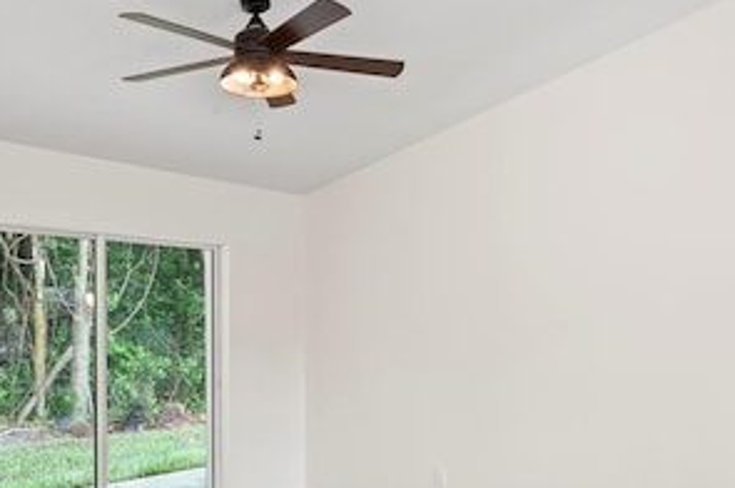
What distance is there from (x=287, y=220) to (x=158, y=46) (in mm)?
2617

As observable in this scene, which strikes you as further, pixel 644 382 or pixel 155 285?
pixel 155 285

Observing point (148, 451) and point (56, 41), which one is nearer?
point (56, 41)

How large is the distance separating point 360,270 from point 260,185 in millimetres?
977

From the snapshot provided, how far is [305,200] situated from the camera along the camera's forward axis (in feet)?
21.4

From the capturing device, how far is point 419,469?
18.4ft

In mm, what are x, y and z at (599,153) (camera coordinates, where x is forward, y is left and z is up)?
(4941, -1454, 557)

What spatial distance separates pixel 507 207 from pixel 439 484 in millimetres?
2007

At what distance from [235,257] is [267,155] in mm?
885

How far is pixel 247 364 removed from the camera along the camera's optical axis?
19.5 ft

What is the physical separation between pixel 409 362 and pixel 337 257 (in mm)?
1050

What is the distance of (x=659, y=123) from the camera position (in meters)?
4.71

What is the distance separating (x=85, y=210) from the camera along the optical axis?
514cm

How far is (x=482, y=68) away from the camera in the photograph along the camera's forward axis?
478cm

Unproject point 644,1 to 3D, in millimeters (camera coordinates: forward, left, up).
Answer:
(4318, -1494, 1292)

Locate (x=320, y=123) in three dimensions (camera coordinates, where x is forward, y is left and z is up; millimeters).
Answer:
(5129, 282, 740)

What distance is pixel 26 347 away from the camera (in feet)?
16.3

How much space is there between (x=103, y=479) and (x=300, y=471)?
164 centimetres

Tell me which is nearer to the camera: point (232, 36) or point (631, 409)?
point (232, 36)

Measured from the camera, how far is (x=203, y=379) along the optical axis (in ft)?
19.2

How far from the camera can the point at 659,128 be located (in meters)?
4.71

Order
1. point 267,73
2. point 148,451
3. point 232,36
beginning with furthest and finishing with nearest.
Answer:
point 148,451
point 232,36
point 267,73

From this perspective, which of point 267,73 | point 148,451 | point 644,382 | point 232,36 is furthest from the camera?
point 148,451
